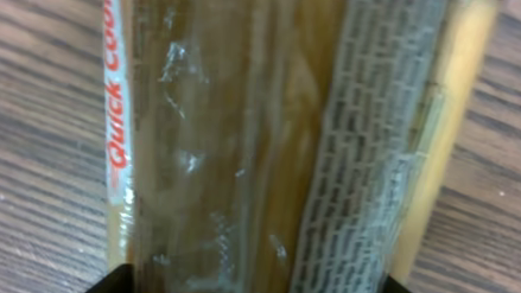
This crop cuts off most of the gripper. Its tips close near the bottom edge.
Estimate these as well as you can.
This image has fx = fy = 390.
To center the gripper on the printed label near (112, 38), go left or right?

left

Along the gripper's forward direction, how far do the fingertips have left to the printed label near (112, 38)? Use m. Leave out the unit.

0.020

